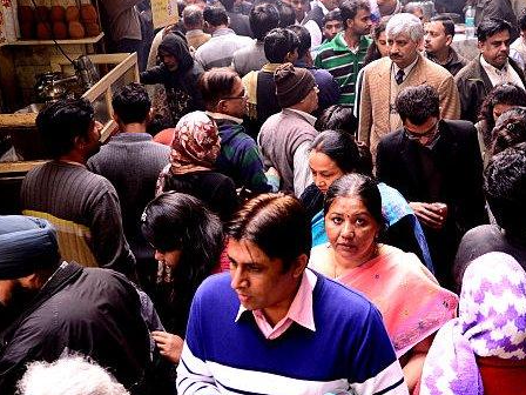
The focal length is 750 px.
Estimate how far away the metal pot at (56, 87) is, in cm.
663.3
